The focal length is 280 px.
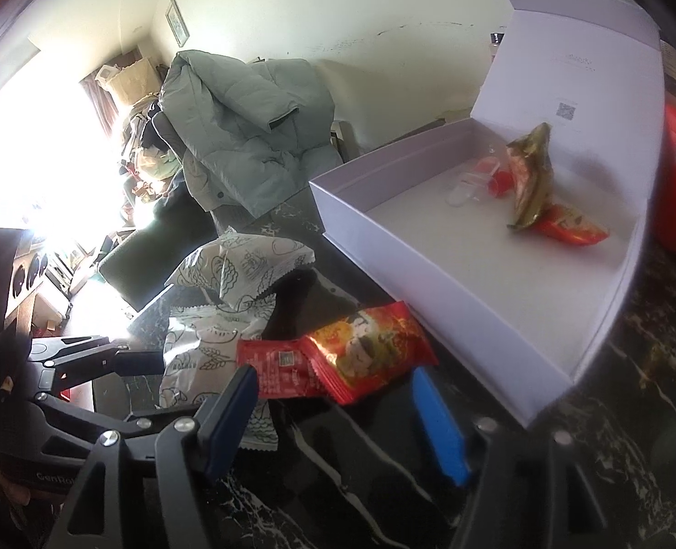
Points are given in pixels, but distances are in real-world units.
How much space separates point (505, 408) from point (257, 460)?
0.147 m

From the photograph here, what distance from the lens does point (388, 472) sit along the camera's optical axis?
0.117 meters

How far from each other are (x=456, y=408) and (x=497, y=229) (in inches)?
7.20

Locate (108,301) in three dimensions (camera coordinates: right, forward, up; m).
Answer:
(-1.771, 1.626, -0.169)

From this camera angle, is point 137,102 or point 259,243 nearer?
point 259,243

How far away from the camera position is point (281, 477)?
12.6 centimetres

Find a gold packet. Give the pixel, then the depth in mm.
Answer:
(532, 174), 168 mm

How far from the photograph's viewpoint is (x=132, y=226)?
1.985m

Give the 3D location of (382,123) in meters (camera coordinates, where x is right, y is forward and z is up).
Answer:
(0.126, 0.707, 0.430)

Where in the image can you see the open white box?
[429,307]

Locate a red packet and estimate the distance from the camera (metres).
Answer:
(571, 227), 0.166 metres

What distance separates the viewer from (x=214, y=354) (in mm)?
147

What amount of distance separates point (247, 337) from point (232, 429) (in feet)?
0.282

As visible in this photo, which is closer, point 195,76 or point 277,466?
point 277,466

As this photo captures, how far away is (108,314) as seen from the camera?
151.9 cm

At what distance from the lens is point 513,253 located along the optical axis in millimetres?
190

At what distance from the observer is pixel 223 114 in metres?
0.633

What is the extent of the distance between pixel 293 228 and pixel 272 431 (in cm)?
20.1

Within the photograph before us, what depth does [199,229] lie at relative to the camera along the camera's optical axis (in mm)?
887

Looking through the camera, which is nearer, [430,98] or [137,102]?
[430,98]
